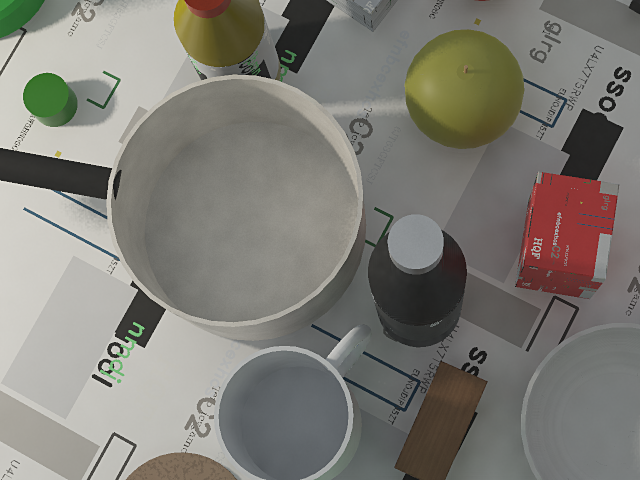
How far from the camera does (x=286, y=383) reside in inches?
35.57

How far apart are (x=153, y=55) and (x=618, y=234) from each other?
368mm

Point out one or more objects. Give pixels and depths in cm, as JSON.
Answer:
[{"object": "cap", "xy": [50, 99], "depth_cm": 93.8}, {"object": "bottle", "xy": [417, 281], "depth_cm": 71.9}]

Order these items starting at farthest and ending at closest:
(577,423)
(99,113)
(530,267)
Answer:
1. (99,113)
2. (577,423)
3. (530,267)

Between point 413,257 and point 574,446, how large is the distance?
0.875 ft

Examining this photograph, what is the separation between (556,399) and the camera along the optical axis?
2.890 ft

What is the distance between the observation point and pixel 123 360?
3.021 feet

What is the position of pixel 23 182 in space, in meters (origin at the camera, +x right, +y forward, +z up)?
(-0.197, 0.850, 0.038)

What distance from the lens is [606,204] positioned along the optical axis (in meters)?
0.828

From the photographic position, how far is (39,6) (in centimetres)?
97.4

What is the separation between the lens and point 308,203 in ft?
3.045

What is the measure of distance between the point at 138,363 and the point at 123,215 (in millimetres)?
114

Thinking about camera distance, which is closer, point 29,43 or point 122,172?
point 122,172

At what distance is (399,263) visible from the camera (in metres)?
0.683

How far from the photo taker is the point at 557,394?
0.881 meters

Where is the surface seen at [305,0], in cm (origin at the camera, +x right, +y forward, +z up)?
(-1.1, 96.4, 18.0)

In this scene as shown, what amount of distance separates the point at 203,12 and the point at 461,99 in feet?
0.608

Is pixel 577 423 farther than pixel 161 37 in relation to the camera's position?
No
